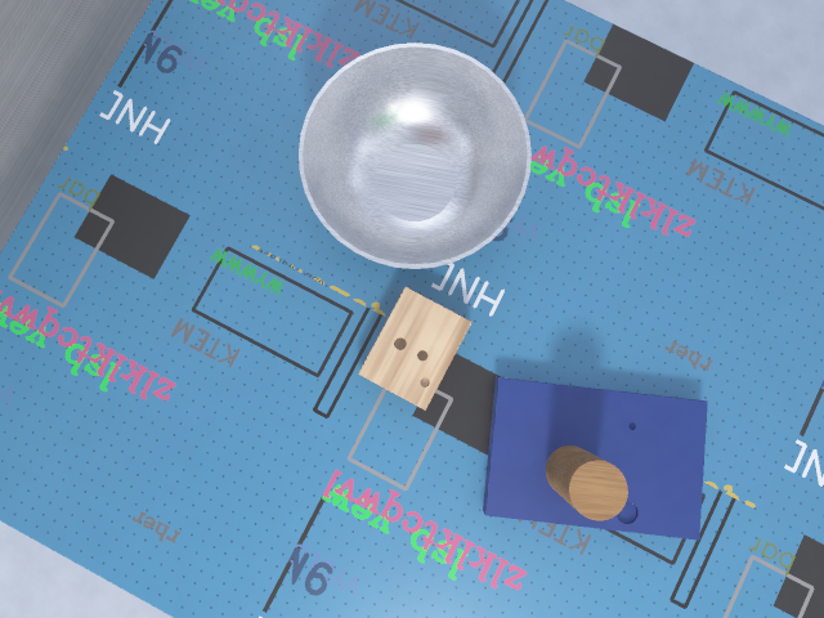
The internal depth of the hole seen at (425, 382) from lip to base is 4 millimetres.
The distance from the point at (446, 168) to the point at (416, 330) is 142 millimetres.
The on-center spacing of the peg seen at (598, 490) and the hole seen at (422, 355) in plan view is 146 millimetres.
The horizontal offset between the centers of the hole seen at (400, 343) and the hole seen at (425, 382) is 36 millimetres.
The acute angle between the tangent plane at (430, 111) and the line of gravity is 45 degrees.
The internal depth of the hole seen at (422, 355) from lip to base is 8 millimetres.
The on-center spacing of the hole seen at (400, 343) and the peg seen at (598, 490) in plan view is 165 millimetres.
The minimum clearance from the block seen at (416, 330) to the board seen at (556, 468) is 39 millimetres.
